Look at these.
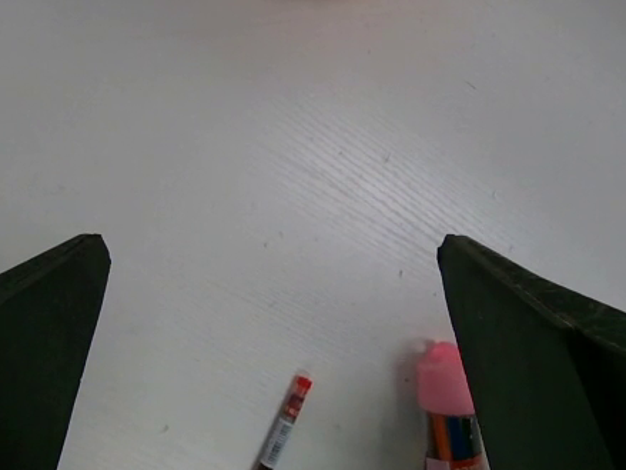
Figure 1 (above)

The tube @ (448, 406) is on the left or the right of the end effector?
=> right
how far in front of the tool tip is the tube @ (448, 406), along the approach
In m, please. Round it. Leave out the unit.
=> 0.03
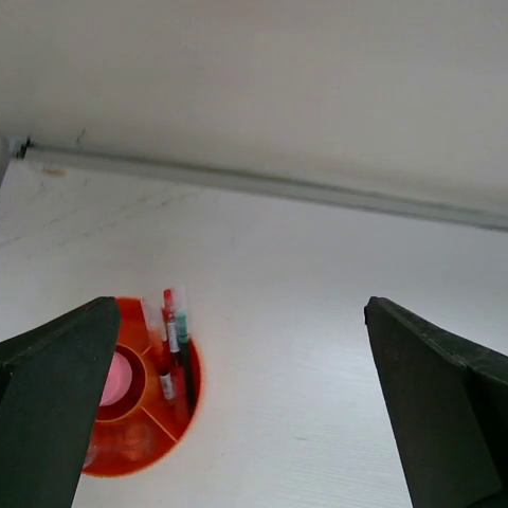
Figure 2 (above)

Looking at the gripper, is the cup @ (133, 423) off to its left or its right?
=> left
